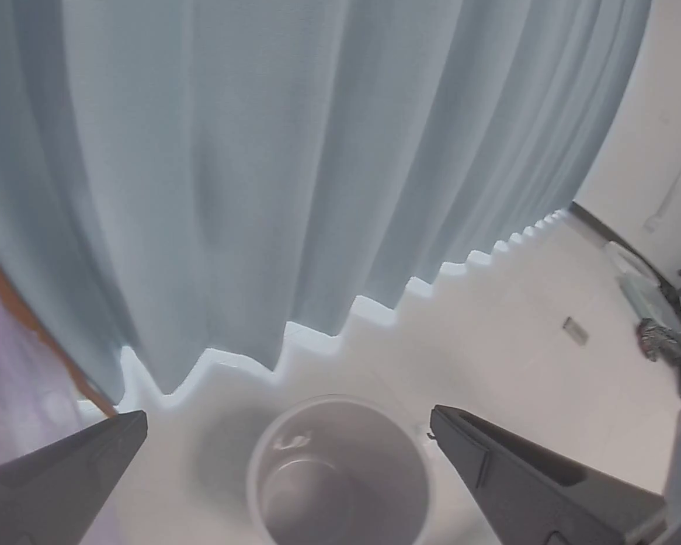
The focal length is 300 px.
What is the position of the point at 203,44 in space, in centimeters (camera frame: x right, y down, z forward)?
(-11.7, -21.2, 21.6)

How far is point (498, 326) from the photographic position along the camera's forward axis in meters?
0.952

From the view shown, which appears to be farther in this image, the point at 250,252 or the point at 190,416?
the point at 190,416

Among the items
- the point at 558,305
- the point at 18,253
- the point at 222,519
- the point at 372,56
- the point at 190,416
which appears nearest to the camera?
the point at 18,253

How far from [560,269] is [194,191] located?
1.587 metres

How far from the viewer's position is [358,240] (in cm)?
44.9

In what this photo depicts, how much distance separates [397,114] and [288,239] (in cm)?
20.2

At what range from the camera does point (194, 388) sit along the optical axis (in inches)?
22.45

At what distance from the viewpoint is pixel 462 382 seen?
2.531 ft

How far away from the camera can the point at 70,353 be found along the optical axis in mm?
240

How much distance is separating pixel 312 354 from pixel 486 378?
49.2 cm

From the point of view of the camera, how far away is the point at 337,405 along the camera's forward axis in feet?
1.204

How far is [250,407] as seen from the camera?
1.923 feet

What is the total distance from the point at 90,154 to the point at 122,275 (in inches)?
5.22

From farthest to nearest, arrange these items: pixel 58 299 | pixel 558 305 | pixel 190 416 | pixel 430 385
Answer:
pixel 558 305 → pixel 430 385 → pixel 190 416 → pixel 58 299

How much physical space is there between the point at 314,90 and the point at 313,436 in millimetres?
428

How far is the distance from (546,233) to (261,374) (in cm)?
166.7

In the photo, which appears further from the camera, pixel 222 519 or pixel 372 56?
pixel 222 519

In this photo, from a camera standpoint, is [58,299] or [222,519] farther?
[222,519]

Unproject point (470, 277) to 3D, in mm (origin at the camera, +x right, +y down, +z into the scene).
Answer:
(479, 18, 1097)

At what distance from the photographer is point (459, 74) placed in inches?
17.82

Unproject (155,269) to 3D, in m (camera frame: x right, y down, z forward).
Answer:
(-0.210, -0.003, 0.303)

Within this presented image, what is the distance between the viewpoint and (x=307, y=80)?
0.794ft
